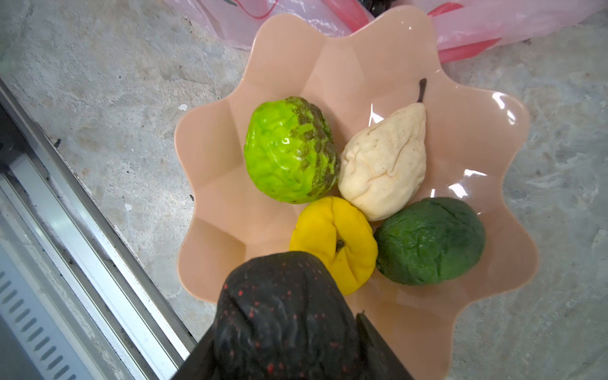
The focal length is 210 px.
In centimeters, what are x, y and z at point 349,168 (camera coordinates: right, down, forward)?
(4.2, -2.4, 15.9)

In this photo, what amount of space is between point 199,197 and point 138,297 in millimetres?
138

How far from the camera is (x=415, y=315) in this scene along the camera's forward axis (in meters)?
0.169

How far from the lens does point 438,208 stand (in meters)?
0.142

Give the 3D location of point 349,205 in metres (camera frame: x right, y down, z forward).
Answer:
(0.041, 0.001, 0.157)

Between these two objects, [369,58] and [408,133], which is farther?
[369,58]

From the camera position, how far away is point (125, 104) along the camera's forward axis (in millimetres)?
225

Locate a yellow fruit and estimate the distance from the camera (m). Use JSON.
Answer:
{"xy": [336, 240], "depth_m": 0.150}

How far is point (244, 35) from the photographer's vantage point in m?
0.223

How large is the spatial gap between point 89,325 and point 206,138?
0.734 feet

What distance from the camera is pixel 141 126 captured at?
22.4 centimetres

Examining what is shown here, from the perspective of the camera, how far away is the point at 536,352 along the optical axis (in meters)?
0.202

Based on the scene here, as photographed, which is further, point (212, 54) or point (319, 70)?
point (212, 54)

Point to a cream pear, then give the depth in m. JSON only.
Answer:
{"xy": [385, 165], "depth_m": 0.147}

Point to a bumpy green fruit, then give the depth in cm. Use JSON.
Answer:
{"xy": [289, 151], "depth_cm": 13.8}

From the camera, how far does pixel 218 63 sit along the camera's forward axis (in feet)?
0.731

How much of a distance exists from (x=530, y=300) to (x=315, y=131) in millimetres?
257

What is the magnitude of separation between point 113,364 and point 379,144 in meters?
0.316

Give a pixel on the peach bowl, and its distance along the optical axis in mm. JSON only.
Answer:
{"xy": [328, 66], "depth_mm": 174}

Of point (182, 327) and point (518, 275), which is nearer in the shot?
point (518, 275)

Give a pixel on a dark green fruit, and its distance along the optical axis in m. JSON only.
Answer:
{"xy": [431, 240], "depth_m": 0.137}

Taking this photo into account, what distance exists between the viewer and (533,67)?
21.1 cm
